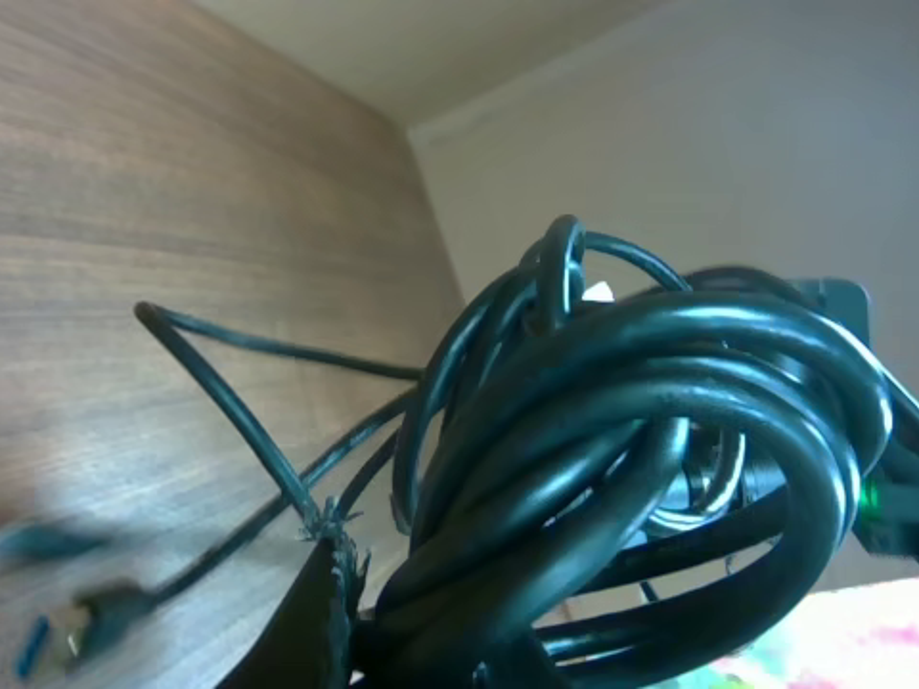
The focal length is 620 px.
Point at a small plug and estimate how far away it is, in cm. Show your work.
Position in the image: (81, 630)
Edges: (68, 608), (96, 656)
Span in pixels = √((96 - 68)² + (656 - 608)²) = 56 px
Real span ≈ 2.6 cm
Distance from the camera = focal length · real span / span in pixels = 620 · 2.6 / 56 = 28.8 cm
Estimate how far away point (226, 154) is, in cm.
50.4
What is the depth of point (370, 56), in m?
0.70
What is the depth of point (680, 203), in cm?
80.3
